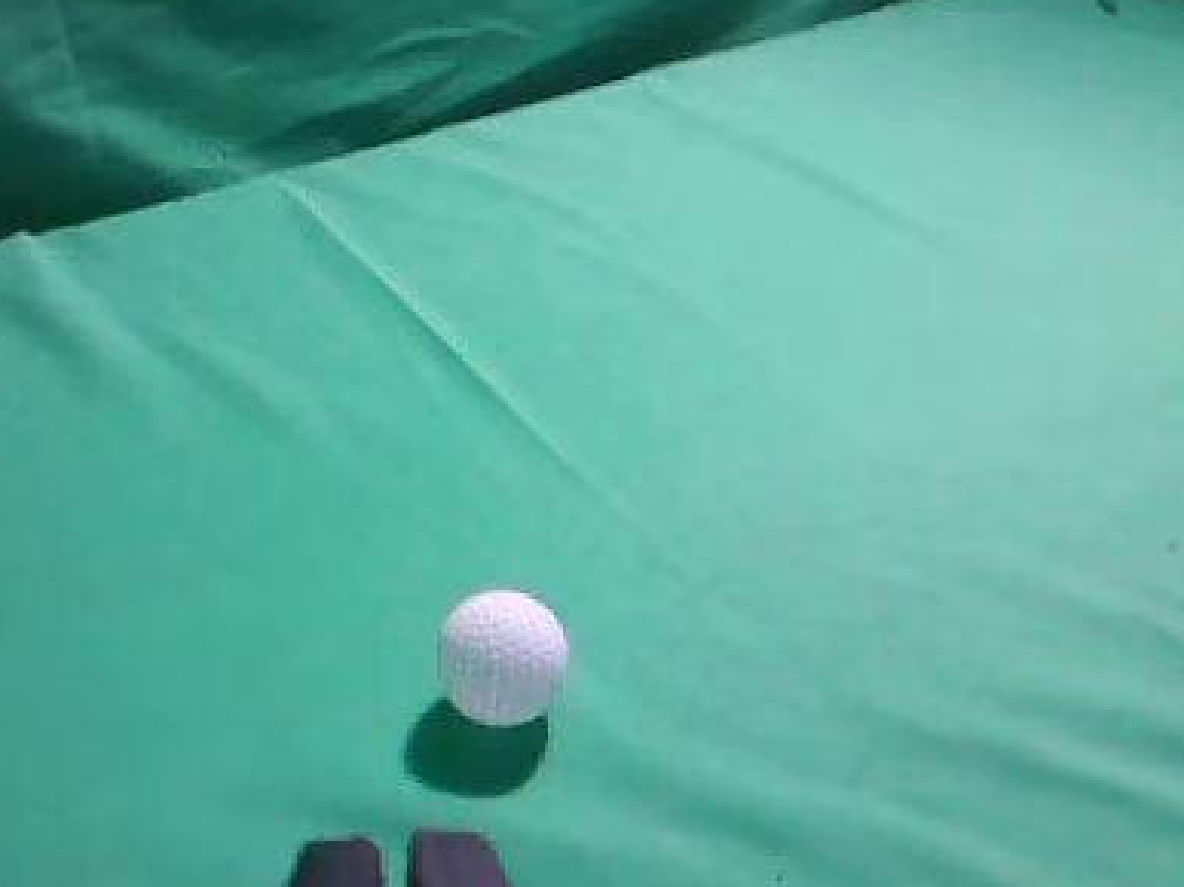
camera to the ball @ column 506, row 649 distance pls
40.8 centimetres

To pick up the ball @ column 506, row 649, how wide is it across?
3.5 centimetres

